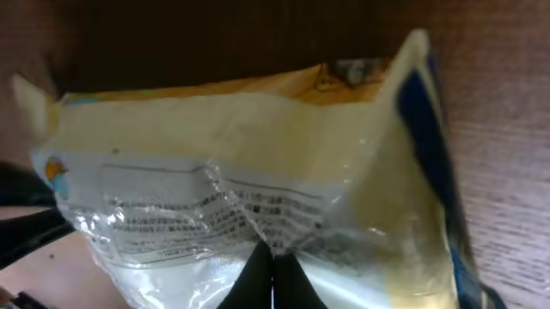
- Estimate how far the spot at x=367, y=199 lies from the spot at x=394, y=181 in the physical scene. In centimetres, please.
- approx 0.9 centimetres
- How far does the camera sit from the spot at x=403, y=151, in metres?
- Close to 0.078 metres.
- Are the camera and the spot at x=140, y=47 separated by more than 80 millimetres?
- Yes
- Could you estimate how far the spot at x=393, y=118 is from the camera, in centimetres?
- That's 7.5 centimetres.
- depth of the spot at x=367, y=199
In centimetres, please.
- Maybe 8.4 centimetres.
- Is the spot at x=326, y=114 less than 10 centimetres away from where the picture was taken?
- Yes
